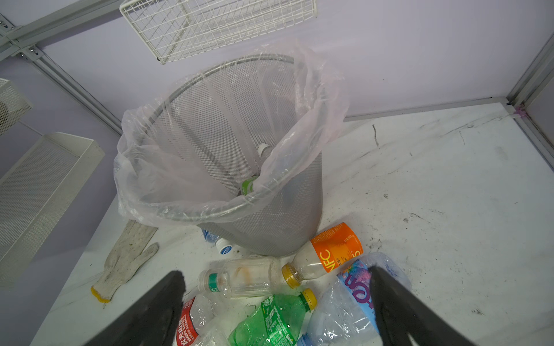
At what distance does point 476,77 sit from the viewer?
45.6 cm

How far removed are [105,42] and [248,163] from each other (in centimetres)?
46.1

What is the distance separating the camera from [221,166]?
42.6cm

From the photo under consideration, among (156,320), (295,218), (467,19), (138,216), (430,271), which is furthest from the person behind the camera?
(467,19)

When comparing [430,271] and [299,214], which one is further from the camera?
[430,271]

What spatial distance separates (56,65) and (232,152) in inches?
23.45

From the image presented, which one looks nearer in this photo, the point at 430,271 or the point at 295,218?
the point at 295,218

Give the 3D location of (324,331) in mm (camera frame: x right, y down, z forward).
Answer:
(78, 235, 297)

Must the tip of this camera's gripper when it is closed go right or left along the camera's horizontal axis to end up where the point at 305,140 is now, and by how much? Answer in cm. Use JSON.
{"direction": "right", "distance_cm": 3.2}

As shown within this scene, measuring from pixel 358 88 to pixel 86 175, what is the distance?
752mm

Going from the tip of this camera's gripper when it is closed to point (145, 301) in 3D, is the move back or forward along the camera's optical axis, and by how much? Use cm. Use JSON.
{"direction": "back", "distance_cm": 2.2}

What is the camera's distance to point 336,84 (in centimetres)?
20.7

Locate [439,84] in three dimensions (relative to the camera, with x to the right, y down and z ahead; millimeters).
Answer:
(408, -192, 478)

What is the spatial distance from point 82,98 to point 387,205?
3.021ft

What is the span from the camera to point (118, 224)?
58.8cm

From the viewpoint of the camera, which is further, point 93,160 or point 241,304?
point 93,160

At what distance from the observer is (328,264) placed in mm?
329

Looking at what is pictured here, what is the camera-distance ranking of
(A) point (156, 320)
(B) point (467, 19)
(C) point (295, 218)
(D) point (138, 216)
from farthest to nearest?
(B) point (467, 19), (C) point (295, 218), (D) point (138, 216), (A) point (156, 320)

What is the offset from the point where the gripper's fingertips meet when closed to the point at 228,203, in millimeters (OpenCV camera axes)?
(-39, -20, 78)

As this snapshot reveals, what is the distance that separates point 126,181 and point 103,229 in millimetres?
549

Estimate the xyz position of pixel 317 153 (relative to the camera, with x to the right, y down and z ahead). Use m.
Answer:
(0.042, -0.013, 0.189)

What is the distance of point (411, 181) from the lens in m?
0.416

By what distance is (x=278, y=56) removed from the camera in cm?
29.0

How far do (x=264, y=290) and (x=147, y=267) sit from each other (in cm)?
33.1

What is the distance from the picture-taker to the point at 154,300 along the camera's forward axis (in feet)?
0.244

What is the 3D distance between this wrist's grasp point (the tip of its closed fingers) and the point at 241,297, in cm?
31.6

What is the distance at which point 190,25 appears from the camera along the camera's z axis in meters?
0.394
